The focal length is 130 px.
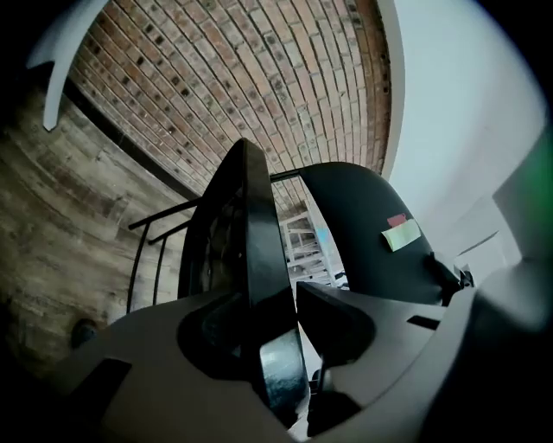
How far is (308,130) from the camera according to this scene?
590 millimetres

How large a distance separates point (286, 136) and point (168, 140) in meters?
0.60

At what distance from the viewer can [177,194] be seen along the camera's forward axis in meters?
0.74

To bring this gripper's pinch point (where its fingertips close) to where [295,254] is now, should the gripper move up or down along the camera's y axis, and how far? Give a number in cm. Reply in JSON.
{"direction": "down", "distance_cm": 20.0}

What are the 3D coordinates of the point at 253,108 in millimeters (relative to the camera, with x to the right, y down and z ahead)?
(-99, -486, 472)

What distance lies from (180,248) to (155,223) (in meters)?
0.19

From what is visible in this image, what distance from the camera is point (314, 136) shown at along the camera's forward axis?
2.038 feet

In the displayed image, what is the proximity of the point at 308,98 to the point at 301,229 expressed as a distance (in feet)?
2.75

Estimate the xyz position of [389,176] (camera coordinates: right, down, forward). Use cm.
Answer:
(83.9, -31.2, 77.0)

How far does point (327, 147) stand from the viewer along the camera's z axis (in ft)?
2.25

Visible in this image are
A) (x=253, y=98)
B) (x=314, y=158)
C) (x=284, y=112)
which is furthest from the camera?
(x=314, y=158)

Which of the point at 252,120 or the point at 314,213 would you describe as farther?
the point at 314,213

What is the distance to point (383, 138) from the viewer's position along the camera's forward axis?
64.1 centimetres

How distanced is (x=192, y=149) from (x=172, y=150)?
11.5 centimetres

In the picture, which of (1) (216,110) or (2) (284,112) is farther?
(2) (284,112)

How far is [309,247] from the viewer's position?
928 mm

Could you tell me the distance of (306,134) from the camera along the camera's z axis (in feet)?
2.00

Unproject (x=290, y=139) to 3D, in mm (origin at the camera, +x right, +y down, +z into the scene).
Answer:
(76, -415, 624)

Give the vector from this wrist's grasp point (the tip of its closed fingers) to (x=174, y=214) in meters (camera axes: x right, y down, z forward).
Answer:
(-0.621, -0.082, 0.569)

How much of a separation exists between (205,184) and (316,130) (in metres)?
0.73

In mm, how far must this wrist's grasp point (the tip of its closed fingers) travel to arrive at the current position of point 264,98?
663

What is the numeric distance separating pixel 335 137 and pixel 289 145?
0.28 m

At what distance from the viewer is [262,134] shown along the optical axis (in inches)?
22.83

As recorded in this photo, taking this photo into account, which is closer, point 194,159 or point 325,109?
point 325,109

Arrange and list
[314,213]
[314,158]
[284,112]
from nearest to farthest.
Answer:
[284,112] < [314,158] < [314,213]

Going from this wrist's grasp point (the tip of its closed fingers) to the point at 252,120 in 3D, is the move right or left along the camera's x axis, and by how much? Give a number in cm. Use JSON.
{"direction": "left", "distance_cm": 11.6}

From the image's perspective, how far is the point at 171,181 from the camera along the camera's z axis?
0.67 metres
